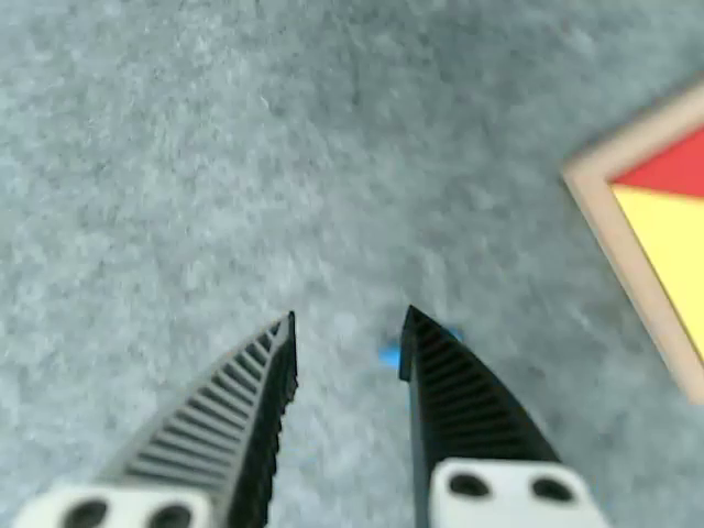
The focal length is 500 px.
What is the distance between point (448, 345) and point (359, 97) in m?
0.101

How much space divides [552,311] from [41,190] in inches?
7.93

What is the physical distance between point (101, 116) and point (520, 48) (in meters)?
0.146

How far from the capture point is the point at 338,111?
0.178 m

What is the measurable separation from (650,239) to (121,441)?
0.767 feet

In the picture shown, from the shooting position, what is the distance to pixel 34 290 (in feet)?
0.651

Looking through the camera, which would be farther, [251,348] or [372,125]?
[372,125]

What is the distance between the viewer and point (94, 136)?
7.02 inches

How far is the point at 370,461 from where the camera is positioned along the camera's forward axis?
226 millimetres

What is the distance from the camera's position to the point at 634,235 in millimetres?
183

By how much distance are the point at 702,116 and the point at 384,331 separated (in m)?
0.134

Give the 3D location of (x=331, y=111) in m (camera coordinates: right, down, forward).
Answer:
(-0.003, -0.052, 0.178)

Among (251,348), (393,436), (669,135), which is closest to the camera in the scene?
(251,348)

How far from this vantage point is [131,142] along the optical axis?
0.179 metres

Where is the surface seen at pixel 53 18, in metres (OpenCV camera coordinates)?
(-0.094, -0.079, 0.164)

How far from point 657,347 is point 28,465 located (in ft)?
0.927

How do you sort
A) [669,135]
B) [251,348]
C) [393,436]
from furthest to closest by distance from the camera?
[393,436], [669,135], [251,348]

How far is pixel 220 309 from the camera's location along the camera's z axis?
20.1cm

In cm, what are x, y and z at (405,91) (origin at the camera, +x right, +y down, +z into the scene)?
(2.3, -5.8, 17.6)

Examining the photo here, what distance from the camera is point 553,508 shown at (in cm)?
7.0

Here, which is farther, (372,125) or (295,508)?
(295,508)

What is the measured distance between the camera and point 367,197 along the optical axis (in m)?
0.187

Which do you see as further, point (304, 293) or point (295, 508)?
point (295, 508)
